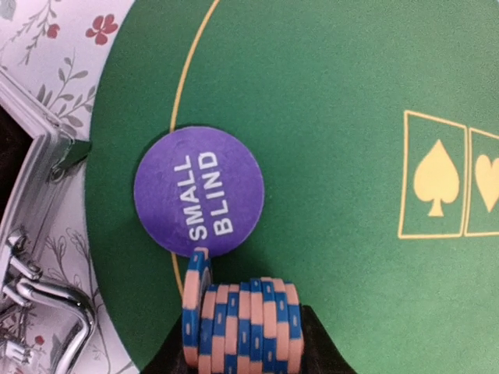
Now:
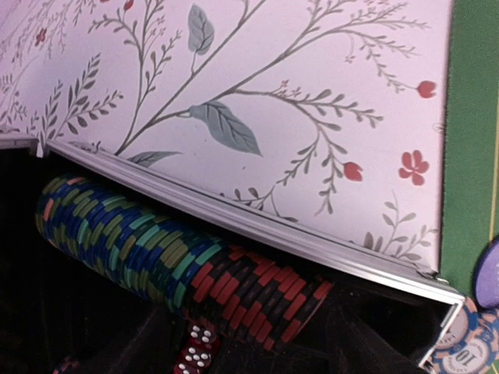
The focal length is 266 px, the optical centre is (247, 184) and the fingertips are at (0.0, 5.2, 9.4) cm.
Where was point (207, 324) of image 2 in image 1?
out of view
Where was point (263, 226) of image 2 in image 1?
out of view
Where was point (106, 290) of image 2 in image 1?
out of view
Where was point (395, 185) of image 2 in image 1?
[79, 43]
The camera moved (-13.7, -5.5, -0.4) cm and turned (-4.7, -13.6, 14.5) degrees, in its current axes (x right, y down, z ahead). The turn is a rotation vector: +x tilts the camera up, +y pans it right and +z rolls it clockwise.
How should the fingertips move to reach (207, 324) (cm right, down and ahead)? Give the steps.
Match in image 1: out of view, so can't triangulate
Depth by eye ~ 8.6 cm
Right of the camera ~ -1.4 cm
Down from the camera ~ 5.1 cm
From the fingertips = (right, down, depth) - fingertips = (-1.4, 5.1, 8.6) - (0.0, 5.2, 9.4) = (-1.4, -0.1, -0.8) cm
Would closing now pinch that exact spot? yes
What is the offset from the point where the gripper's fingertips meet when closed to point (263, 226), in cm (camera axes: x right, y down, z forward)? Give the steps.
Match in image 1: out of view, so can't triangulate
Depth by eye ~ 9.6 cm
Right of the camera = (x - centre x) * depth / focal length = (263 - 247) * 9.6 / 266 = 0.6 cm
Down from the camera = (y - centre y) * depth / focal length = (226 - 184) * 9.6 / 266 = 1.5 cm
From the fingertips = (right, down, depth) - fingertips = (0.6, 1.5, 9.6) - (0.0, 5.2, 9.4) = (0.6, -3.7, 0.2) cm
Would closing now pinch that exact spot? no
